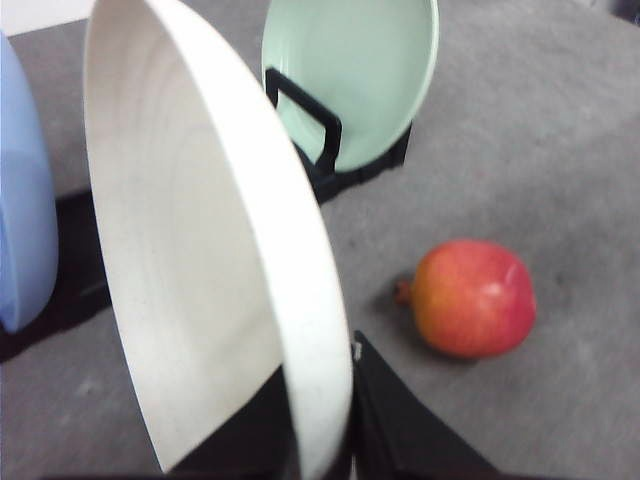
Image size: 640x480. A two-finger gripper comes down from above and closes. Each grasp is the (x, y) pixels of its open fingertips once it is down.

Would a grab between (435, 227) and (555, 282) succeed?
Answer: No

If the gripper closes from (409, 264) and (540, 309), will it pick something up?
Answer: Yes

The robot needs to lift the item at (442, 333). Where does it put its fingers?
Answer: [[407, 270], [537, 334]]

